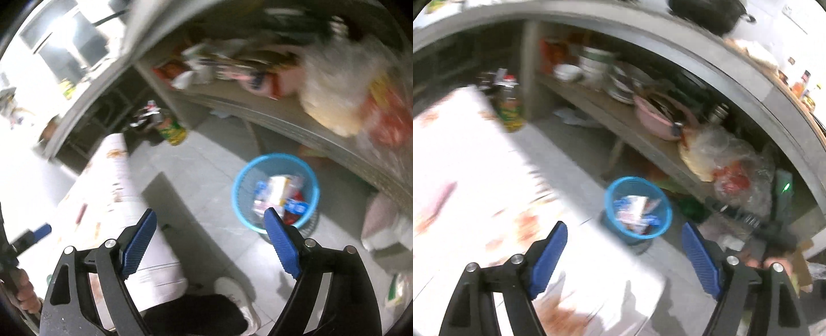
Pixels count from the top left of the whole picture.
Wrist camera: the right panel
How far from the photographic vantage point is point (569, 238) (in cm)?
22.1

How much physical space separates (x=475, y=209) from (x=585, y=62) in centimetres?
79.4

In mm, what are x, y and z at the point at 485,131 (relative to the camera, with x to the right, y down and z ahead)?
(-290, -85, 293)

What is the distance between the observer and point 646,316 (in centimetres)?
17.1

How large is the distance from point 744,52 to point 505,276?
488mm

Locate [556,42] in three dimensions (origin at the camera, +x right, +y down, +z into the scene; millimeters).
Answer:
(-330, -671, 712)

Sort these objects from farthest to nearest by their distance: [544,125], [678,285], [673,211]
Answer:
[544,125], [673,211], [678,285]

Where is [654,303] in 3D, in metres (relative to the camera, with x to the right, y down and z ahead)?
(0.049, 0.188, 0.187)

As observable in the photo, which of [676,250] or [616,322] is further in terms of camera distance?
[676,250]

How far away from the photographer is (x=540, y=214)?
22.8cm

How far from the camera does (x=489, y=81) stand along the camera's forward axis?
748 millimetres

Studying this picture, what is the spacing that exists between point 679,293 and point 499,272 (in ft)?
2.738

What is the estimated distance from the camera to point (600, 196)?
2.754 feet

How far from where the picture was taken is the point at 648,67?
78.0cm

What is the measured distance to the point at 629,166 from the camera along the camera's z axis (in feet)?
3.352

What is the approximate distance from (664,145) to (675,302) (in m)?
0.689

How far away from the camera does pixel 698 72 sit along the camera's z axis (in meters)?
0.356

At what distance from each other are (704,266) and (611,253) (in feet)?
0.575

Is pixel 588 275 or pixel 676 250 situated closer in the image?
pixel 588 275

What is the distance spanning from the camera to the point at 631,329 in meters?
0.155

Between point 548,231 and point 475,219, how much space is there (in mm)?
121

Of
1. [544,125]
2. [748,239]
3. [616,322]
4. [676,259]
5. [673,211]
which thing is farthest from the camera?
[544,125]

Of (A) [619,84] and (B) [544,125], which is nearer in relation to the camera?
(A) [619,84]
